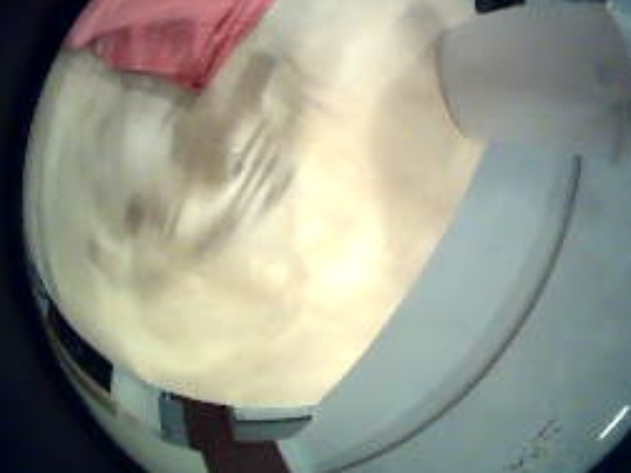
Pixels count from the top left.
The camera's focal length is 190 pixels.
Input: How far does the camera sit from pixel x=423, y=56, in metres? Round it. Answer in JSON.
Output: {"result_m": 0.12}
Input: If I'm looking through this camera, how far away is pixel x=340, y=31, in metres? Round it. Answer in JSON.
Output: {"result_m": 0.10}
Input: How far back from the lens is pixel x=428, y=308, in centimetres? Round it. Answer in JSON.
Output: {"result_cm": 58}
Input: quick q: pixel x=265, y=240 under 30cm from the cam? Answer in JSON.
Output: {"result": true}
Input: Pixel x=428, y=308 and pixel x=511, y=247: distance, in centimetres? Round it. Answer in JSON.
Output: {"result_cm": 35}
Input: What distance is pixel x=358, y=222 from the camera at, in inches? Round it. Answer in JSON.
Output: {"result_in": 7}
